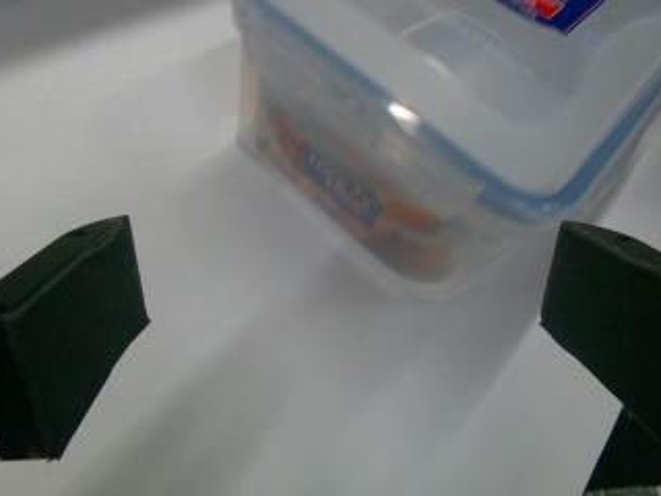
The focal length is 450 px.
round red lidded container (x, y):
not in the image
